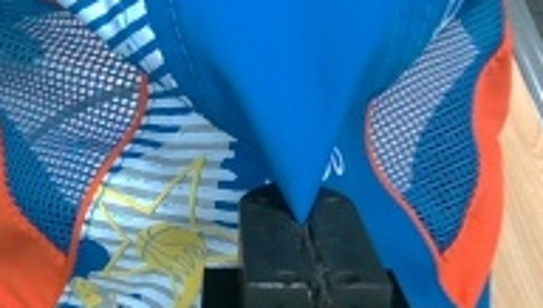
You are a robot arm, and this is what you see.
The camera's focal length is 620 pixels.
- Compute the depth difference, the spot at pixel column 516, row 151 minus the spot at pixel column 219, row 233.
[a] 608mm [b] 398mm
- b
- What is the Euclidean distance between the spot at pixel column 219, row 233 and the spot at pixel column 516, row 151?
[a] 453mm [b] 319mm [c] 224mm [d] 157mm
- a
- The spot at pixel column 97, row 145 from the spot at pixel column 507, row 142, distance?
[a] 464mm [b] 854mm
- a
- At what distance from the camera does the spot at pixel column 43, row 247 appear?
[a] 254mm [b] 461mm [c] 139mm [d] 839mm
- c
